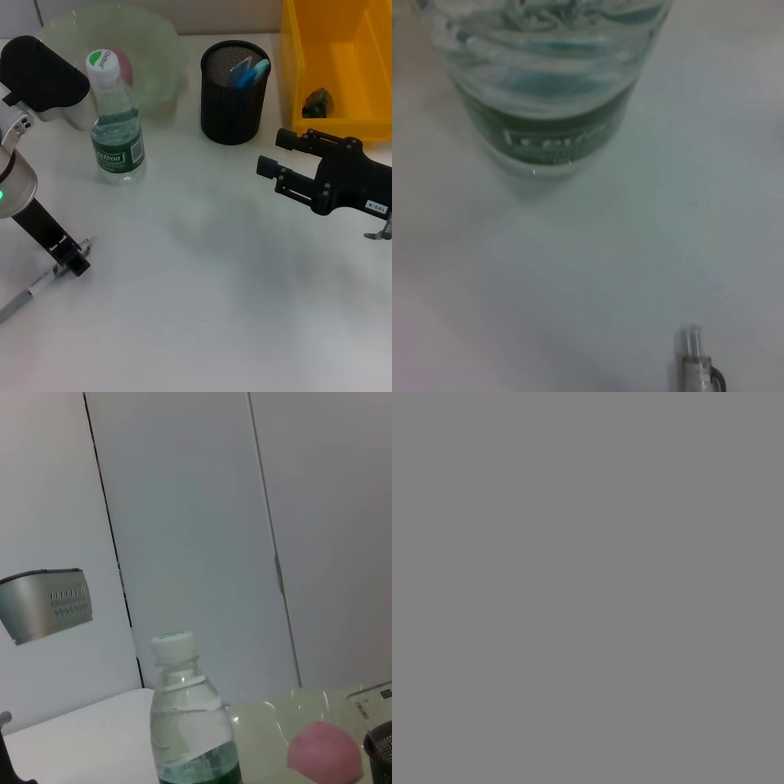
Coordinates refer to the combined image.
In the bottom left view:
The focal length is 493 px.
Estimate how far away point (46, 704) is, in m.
0.860
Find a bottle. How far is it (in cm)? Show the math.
Location: (189, 727)
Edge pixels: (151, 717), (223, 705)
Size in the image = √((223 - 151)² + (717 - 705)²) = 73 px
Physical size ≈ 5.2 cm
Depth = focal length × physical size / size in the image = 493 × 5.2 / 73 = 35.1 cm
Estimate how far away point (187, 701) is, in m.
0.341
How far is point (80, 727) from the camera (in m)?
0.769
